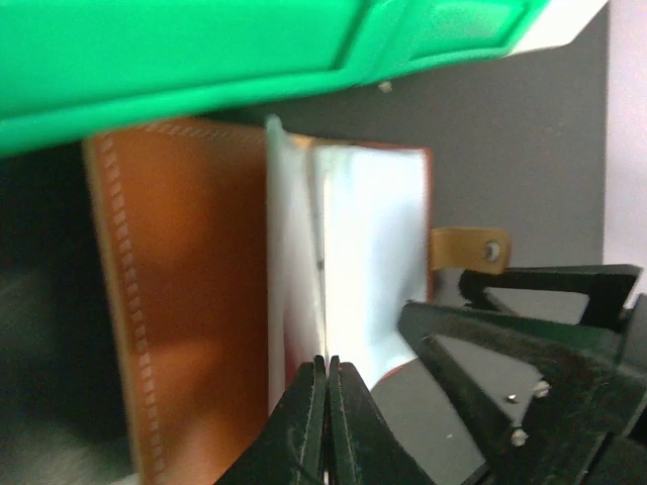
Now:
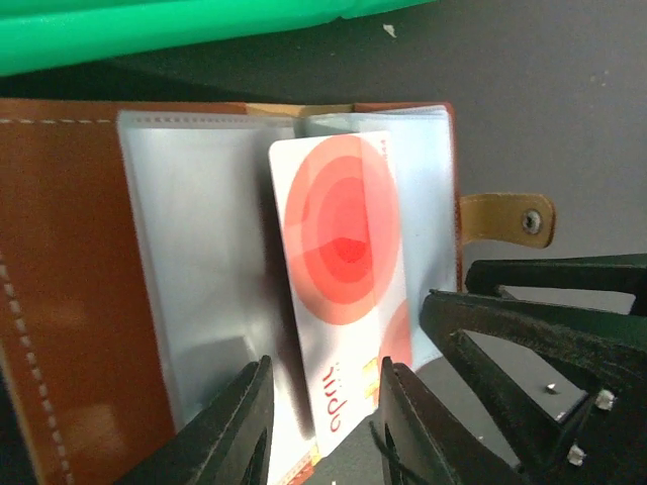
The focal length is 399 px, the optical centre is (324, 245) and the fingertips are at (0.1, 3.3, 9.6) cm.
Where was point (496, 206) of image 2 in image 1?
[462, 238]
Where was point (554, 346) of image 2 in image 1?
[504, 346]
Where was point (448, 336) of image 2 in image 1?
[421, 340]
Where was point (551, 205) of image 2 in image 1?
[509, 238]
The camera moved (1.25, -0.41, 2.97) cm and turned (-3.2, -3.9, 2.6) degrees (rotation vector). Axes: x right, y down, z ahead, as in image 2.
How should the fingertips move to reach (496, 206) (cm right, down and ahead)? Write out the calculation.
Match in image 1: (462, 238)
Lens distortion: small
Without the rotation = (462, 238) rotated by (3.2, 3.9, -2.6) degrees = (493, 208)
Parallax in x = 493 − 496 = -3 px, too small to triangulate
Depth ≈ 15.9 cm
Right of the camera = (x − centre x) × depth / focal length = (496 − 324) × 15.9 / 399 = 6.9 cm
Down from the camera = (y − centre y) × depth / focal length = (206 − 245) × 15.9 / 399 = -1.6 cm
From the fingertips = (right, down, depth) − fingertips = (6.9, -1.6, 15.9) − (0.1, 3.3, 9.6) = (6.8, -4.9, 6.3) cm
If I closed now, would that point be between the fingertips? no
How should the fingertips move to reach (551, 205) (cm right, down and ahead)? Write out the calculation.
Match in image 1: (509, 238)
Lens distortion: small
Without the rotation = (509, 238) rotated by (3.2, 3.9, -2.6) degrees = (543, 206)
Parallax in x = 543 − 551 = -8 px, too small to triangulate
Depth ≈ 14.1 cm
Right of the camera = (x − centre x) × depth / focal length = (551 − 324) × 14.1 / 399 = 8.0 cm
Down from the camera = (y − centre y) × depth / focal length = (205 − 245) × 14.1 / 399 = -1.4 cm
From the fingertips = (right, down, depth) − fingertips = (8.0, -1.4, 14.1) − (0.1, 3.3, 9.6) = (7.9, -4.7, 4.5) cm
If I closed now, would that point be between the fingertips? no
